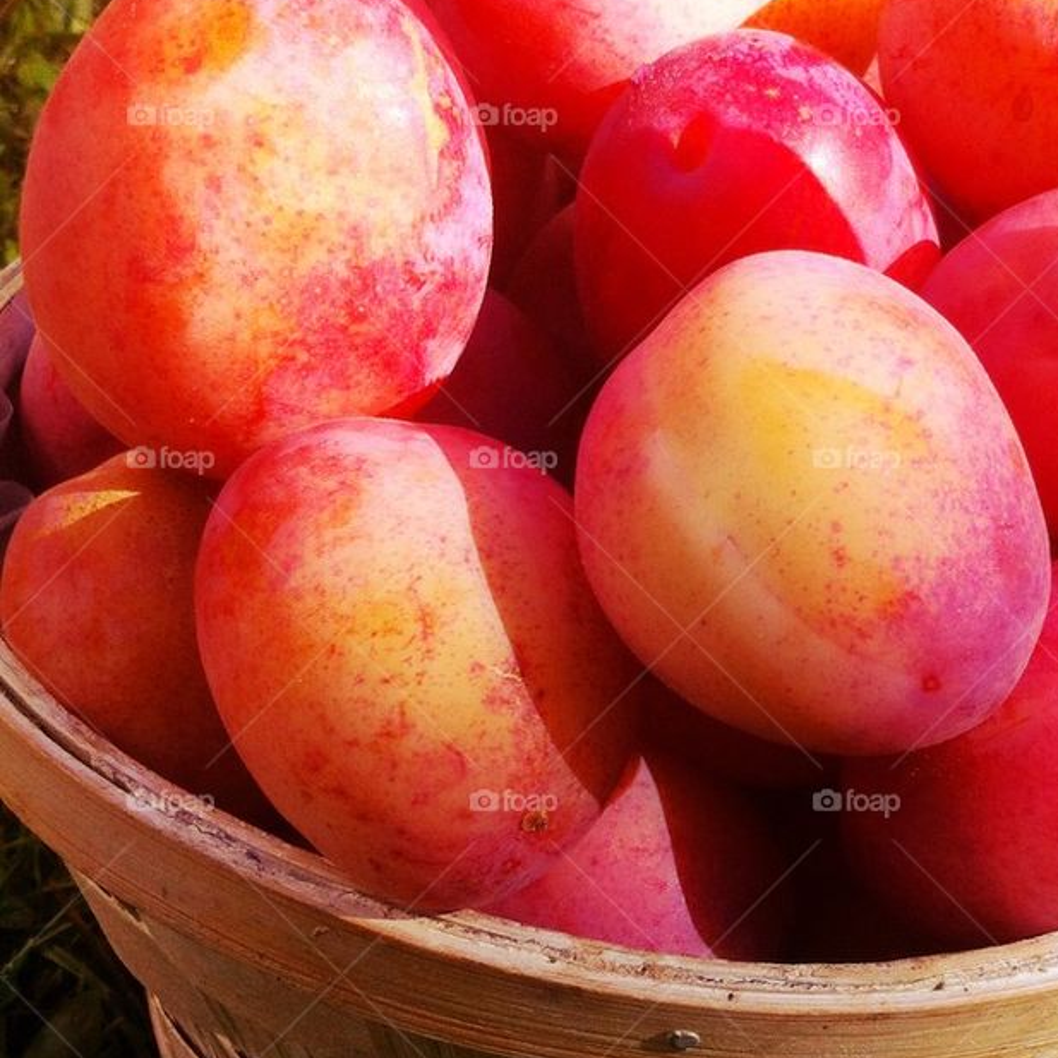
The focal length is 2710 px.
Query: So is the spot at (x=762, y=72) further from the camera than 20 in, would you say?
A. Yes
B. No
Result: B
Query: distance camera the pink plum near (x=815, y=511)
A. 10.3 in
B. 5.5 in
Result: A
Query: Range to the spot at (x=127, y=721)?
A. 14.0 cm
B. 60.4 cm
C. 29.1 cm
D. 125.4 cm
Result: C
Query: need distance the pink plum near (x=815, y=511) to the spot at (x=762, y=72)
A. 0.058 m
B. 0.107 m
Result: A
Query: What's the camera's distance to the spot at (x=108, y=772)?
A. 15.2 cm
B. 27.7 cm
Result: B
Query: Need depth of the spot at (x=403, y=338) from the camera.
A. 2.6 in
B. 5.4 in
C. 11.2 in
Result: C
